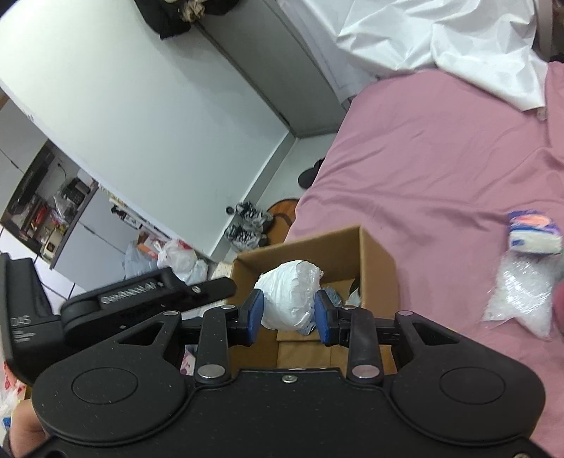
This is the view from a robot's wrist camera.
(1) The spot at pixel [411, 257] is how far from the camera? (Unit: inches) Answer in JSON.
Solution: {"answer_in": 10.1}
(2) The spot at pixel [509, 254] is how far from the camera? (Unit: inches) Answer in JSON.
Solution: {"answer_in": 6.5}
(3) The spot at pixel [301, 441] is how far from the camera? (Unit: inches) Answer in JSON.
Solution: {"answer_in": 1.4}
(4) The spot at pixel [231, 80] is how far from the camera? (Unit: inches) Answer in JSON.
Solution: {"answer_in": 48.7}
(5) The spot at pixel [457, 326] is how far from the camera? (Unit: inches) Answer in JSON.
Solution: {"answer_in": 7.4}
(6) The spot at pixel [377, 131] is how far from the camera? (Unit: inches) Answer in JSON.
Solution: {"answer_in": 15.7}
